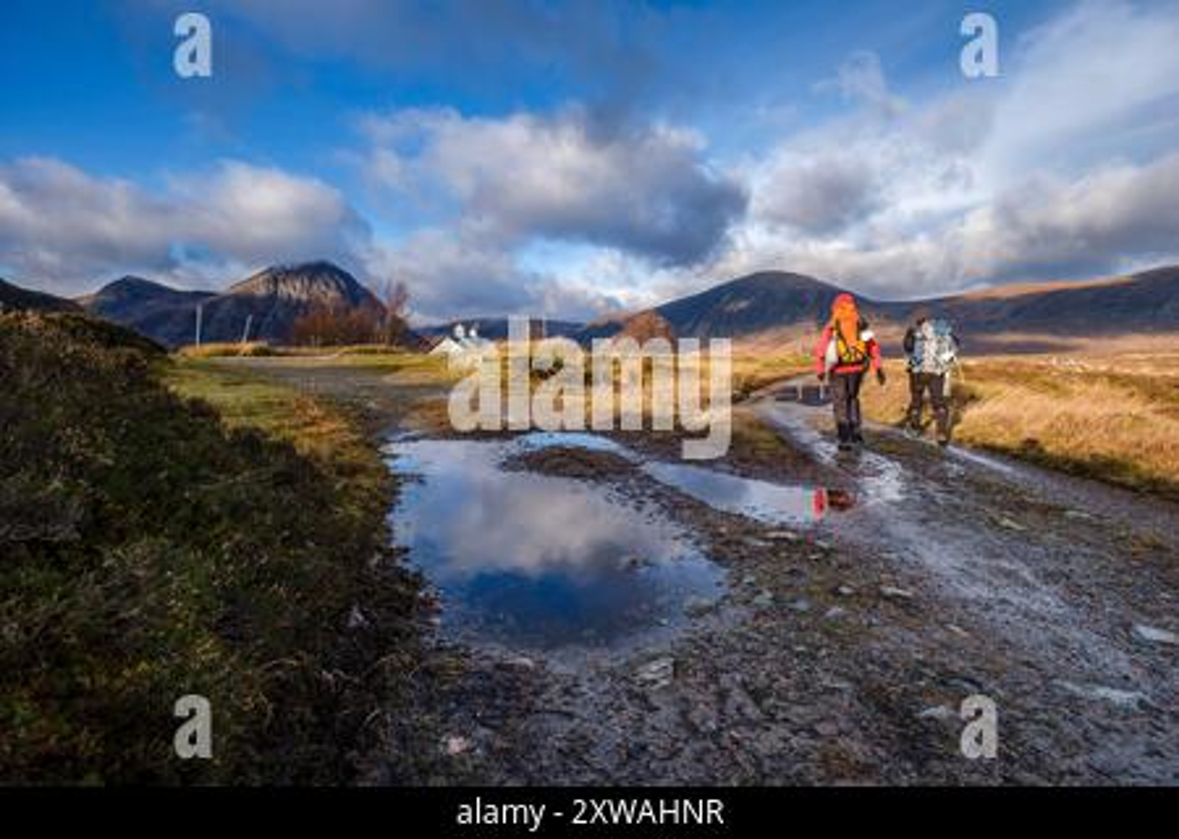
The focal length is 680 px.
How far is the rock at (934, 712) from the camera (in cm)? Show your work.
Edges: (918, 712), (956, 712)
Physical size ~ 25.5 cm
Apparent size = 956 - 918 = 38 px
Distance from the camera = focal length * physical size / apparent size = 680 * 25.5 / 38 = 456.3 cm
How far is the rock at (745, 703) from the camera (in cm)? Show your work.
Edges: (730, 688), (760, 721)
Physical size ~ 30.3 cm
Apparent size = sqrt((760 - 730)**2 + (721 - 688)**2) = 45 px
Distance from the camera = focal length * physical size / apparent size = 680 * 30.3 / 45 = 457.9 cm
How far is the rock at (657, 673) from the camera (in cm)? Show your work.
Edges: (636, 682), (675, 666)
Physical size ~ 32.4 cm
Apparent size = sqrt((675 - 636)**2 + (682 - 666)**2) = 42 px
Distance from the camera = focal length * physical size / apparent size = 680 * 32.4 / 42 = 524.6 cm
